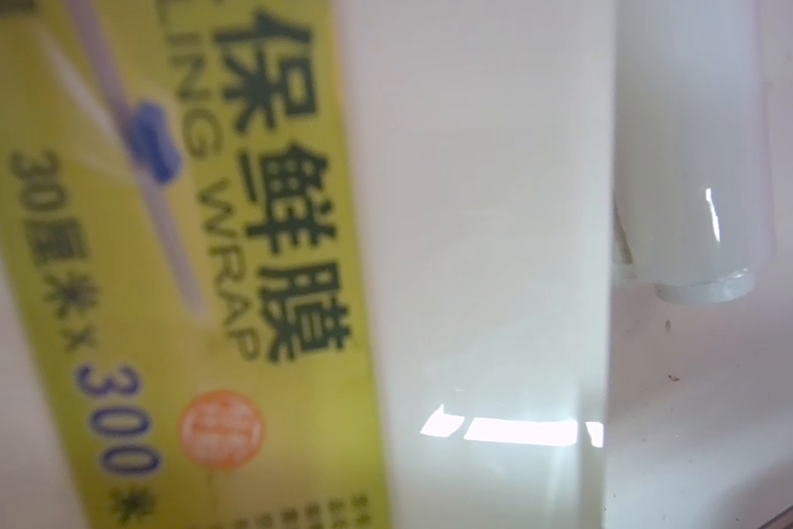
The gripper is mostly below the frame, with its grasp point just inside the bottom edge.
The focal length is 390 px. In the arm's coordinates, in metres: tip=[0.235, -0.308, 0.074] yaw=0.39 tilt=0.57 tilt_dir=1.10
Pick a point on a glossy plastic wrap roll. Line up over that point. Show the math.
Glossy plastic wrap roll: pixel (692, 129)
Where the gripper would land: (279, 433)
Gap right in the image: about 0.164 m
Gap up in the image: about 0.110 m
Image right, in the arm's axes = (cos(yaw), sin(yaw)) = (cos(0.39), sin(0.39)) = (0.925, 0.380)
Image up, in the arm's axes = (-sin(yaw), cos(yaw)) = (-0.380, 0.925)
Move = gap right * image right + gap up * image up = 0.164 * (0.925, 0.380) + 0.110 * (-0.380, 0.925) = (0.110, 0.164) m
New position = tip + move = (0.235, -0.308) + (0.110, 0.164) = (0.345, -0.144) m
Length of the move = sqrt(0.110^2 + 0.164^2) = 0.197 m
Lined up before moving (within 0.02 m)? 0.197 >= 0.02, so no
